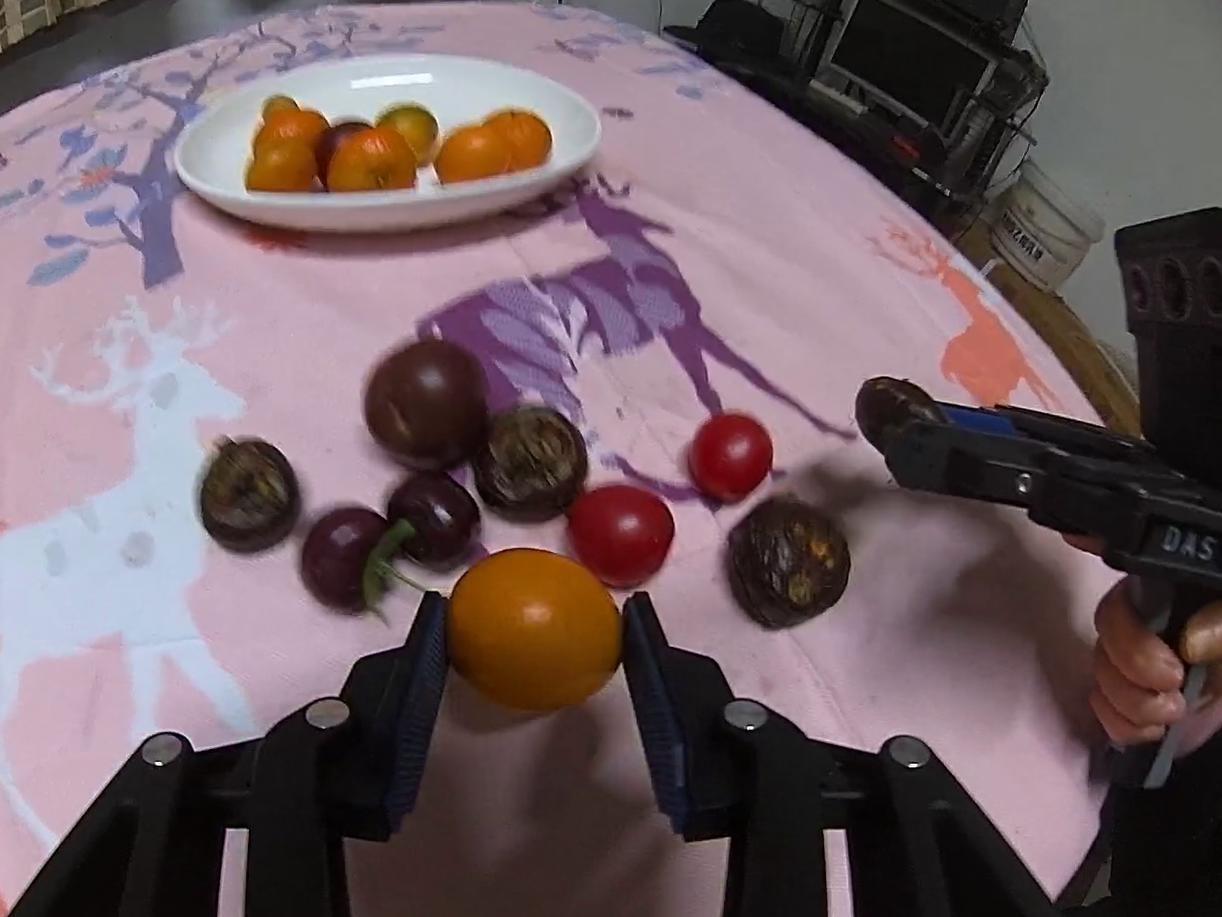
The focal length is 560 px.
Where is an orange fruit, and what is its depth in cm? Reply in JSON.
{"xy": [534, 627], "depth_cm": 10.1}
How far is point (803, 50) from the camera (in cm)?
109.5
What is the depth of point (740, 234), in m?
0.295
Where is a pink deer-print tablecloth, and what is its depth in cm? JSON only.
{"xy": [816, 254], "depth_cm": 30.0}
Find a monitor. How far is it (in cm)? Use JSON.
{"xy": [906, 57], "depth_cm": 86.7}
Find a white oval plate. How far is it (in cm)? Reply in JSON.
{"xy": [504, 193], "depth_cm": 23.3}
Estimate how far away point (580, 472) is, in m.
0.172
